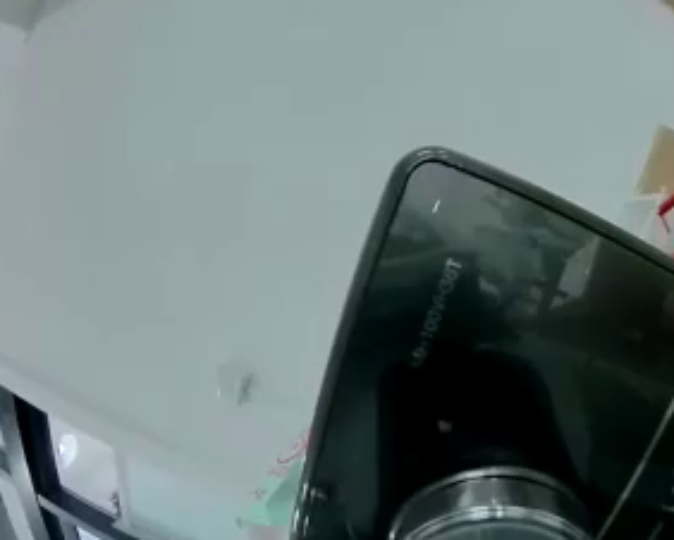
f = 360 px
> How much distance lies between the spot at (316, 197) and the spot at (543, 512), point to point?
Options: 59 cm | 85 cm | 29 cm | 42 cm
85 cm
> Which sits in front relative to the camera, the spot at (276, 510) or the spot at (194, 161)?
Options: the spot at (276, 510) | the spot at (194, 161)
the spot at (276, 510)
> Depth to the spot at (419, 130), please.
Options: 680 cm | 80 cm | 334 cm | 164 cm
80 cm
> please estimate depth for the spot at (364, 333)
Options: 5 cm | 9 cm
9 cm
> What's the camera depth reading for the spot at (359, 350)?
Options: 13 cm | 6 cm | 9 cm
9 cm
